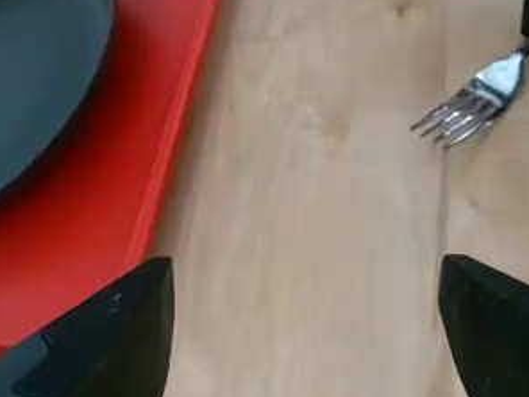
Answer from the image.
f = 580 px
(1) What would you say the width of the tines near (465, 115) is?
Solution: approximately 2.4 centimeters
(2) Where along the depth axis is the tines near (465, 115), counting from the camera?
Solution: approximately 28.1 centimeters
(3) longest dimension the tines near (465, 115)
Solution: approximately 5.9 centimeters
